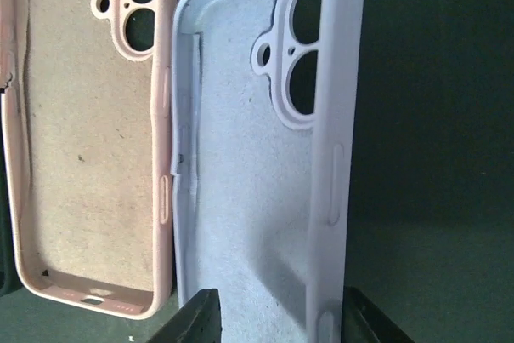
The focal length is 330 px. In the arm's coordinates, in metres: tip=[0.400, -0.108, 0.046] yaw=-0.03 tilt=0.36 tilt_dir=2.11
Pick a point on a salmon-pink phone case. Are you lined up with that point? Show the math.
Salmon-pink phone case: pixel (86, 98)
Going straight down, the gripper lands at: (285, 285)
Error right in the picture ≈ -0.086 m
Error up in the picture ≈ 0.063 m
Picture right, in the arm's axes = (cos(yaw), sin(yaw)) = (cos(-0.03), sin(-0.03)) = (1.000, -0.030)
Picture up, in the arm's axes = (-sin(yaw), cos(yaw)) = (0.030, 1.000)
Move = error right × picture right + error up × picture up = -0.086 × (1.000, -0.030) + 0.063 × (0.030, 1.000) = (-0.084, 0.066) m
Goal = tip + move = (0.400, -0.108) + (-0.084, 0.066) = (0.316, -0.042) m
Distance to move = √((-0.084)² + 0.066²) = 0.107 m
Lined up (within 0.02 m)? 0.107 ≥ 0.02, so no
